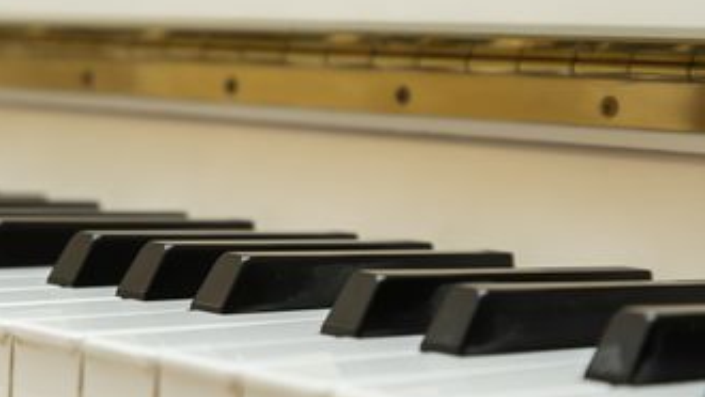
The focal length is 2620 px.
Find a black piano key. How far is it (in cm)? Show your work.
Pixel: (306, 276)
Opposite edges: (195, 297), (507, 255)
Size in the image = sqrt((507 - 195)^2 + (297 - 255)^2) = 315 px
Actual size: about 8.2 cm
Depth = focal length * actual size / size in the image = 2620 * 8.2 / 315 = 68.2 cm
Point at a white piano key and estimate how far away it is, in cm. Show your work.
Pixel: (67, 353)
Opposite edges: (13, 383), (317, 314)
Size in the image = sqrt((317 - 13)^2 + (383 - 314)^2) = 312 px
Actual size: about 7.5 cm
Depth = focal length * actual size / size in the image = 2620 * 7.5 / 312 = 63.0 cm
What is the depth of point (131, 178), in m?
0.92
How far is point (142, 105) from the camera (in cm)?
91.7
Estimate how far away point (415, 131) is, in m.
0.81
